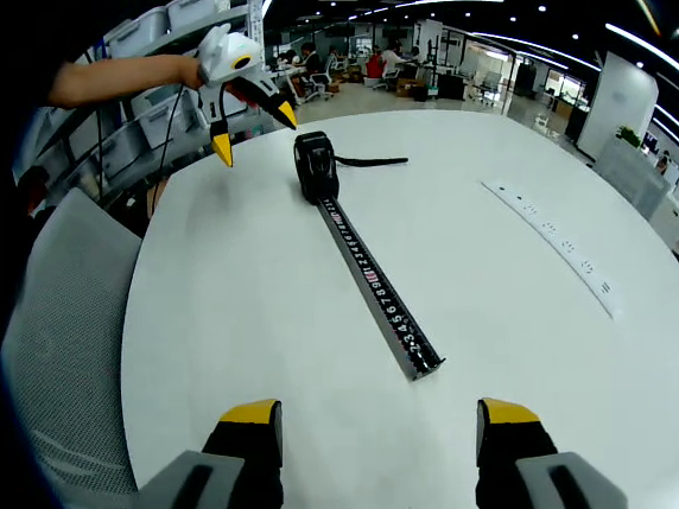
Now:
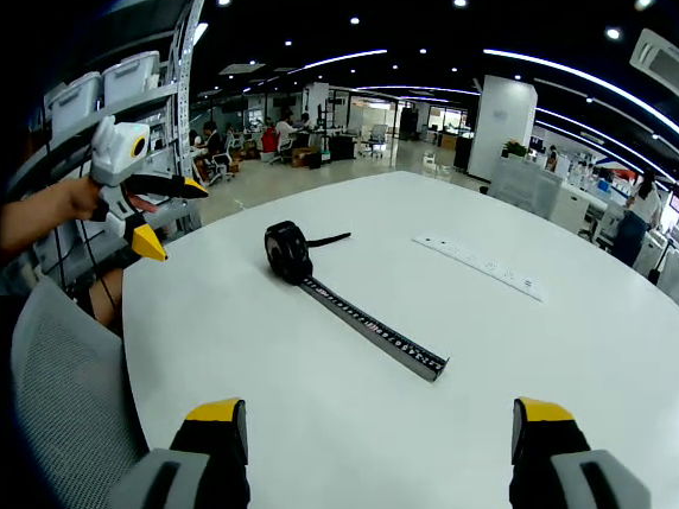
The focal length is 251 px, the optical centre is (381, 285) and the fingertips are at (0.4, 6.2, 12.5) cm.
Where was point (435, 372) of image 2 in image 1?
[418, 371]
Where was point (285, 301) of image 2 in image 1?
[294, 221]
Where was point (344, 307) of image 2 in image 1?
[351, 242]
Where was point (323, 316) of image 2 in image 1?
[325, 247]
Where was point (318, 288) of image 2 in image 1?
[335, 213]
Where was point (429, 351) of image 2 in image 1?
[424, 336]
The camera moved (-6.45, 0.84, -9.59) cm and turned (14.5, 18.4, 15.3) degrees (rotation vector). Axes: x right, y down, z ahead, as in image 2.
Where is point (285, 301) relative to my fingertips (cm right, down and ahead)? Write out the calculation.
Same point in image 1: (294, 221)
Lens distortion: small
Corrected for the turn = (294, 221) rotated by (-14.5, -18.4, -15.3) degrees = (184, 321)
Parallax in x = 184 - 285 = -101 px
Pixels from centre = 184 - 381 = -197 px
Depth = (focal length · move right - pixels from centre · move ahead) / parallax = (251 · (-6.45) - (-197) · (-9.59)) / (-101) = (-1618.95 - 1889.23) / (-101) = -3508.18 / (-101) = 34.7 cm
Right of the camera ≈ -14.1 cm
Down from the camera ≈ 2.4 cm
Offset = (right, down, depth) - fingertips = (-14.1, 2.4, 34.7) - (0.4, 6.2, 12.5) = (-14.5, -3.8, 22.2) cm
Is that point where the fingertips would close? no
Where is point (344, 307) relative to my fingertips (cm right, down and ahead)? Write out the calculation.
Same point in image 1: (351, 242)
Lens distortion: small
Corrected for the turn = (351, 242) rotated by (-14.5, -18.4, -15.3) degrees = (261, 327)
Parallax in x = 261 - 344 = -83 px
Pixels from centre = 261 - 381 = -120 px
Depth = (focal length · move right - pixels from centre · move ahead) / parallax = (251 · (-6.45) - (-120) · (-9.59)) / (-83) = (-1618.95 - 1150.8) / (-83) = -2769.75 / (-83) = 33.4 cm
Right of the camera = (x - centre x) · depth / focal length = (344 - 381) · 33.4 / 251 = -4.9 cm
Down from the camera = (y - centre y) · depth / focal length = (307 - 285) · 33.4 / 251 = 2.9 cm
Offset = (right, down, depth) - fingertips = (-4.9, 2.9, 33.4) - (0.4, 6.2, 12.5) = (-5.3, -3.3, 20.9) cm
Is that point where the fingertips would close? no
